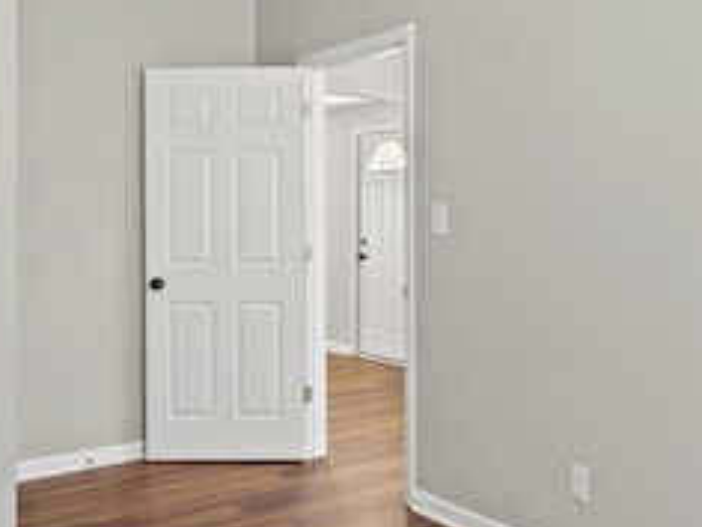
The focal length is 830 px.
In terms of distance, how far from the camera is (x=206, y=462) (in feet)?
14.2

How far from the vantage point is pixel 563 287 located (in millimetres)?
2915

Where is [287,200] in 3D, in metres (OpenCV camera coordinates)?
(-0.32, -0.33, 4.24)

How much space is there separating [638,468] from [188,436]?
7.97ft

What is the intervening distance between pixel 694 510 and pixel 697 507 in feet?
0.05

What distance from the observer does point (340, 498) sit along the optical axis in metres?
3.77

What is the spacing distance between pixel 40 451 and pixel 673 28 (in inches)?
134

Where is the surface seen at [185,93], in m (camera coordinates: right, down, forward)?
(-0.84, -0.88, 4.26)

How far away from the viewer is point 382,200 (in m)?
7.74

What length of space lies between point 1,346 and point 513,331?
186 cm

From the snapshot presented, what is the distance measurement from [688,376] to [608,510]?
576mm

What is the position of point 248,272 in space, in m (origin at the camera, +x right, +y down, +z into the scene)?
(-0.51, 0.04, 4.27)

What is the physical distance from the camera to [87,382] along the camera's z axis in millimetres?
4270

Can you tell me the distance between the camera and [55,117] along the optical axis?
4152mm

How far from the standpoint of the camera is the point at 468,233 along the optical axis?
10.9 ft

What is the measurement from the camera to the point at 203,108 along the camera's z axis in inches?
168

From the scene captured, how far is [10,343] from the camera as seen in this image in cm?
308

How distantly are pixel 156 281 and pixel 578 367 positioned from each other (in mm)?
2292
